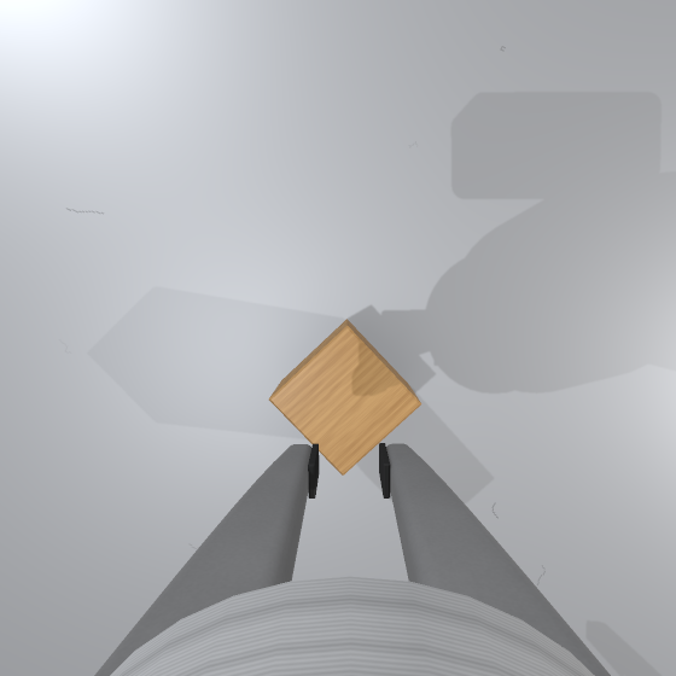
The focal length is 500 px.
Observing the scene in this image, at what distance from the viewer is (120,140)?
0.893 ft

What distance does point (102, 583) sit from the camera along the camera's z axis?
29.8 cm

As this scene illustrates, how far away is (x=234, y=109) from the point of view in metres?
0.269

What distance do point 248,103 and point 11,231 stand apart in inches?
5.87

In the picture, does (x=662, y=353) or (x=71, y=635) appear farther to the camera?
(x=71, y=635)

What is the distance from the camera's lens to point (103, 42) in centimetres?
26.7

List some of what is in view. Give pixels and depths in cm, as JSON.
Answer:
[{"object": "cube", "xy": [344, 397], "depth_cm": 23.3}]

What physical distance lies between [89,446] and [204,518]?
78 millimetres

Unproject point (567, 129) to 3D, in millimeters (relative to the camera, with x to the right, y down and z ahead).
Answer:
(123, -111, 268)

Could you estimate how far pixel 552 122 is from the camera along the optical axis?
10.54 inches

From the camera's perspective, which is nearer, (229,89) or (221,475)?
(229,89)

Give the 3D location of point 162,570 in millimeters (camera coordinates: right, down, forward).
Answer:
(-104, 137, 296)

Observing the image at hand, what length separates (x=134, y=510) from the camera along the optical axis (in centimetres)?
29.3

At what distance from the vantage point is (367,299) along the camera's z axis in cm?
27.9

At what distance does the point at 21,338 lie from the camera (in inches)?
11.17

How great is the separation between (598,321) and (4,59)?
1.157ft

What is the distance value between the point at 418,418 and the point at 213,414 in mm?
117
